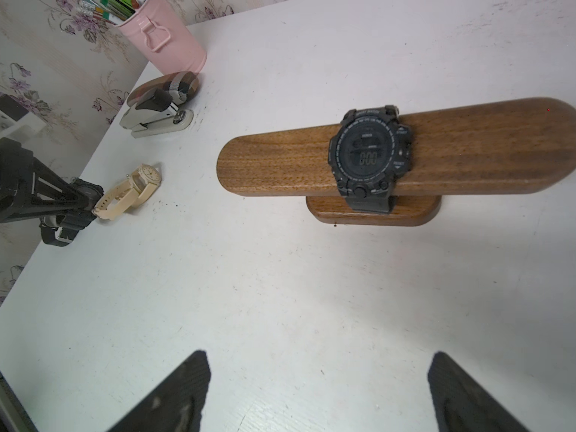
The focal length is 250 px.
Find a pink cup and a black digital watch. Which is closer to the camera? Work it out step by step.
Pink cup: at (156, 31), depth: about 41.3 cm
Black digital watch: at (370, 147), depth: about 16.1 cm
Comparison: 16.1 < 41.3
Closer to the camera: black digital watch
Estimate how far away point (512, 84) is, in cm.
24.1
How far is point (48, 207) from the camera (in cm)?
32.4
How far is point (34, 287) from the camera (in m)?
0.44
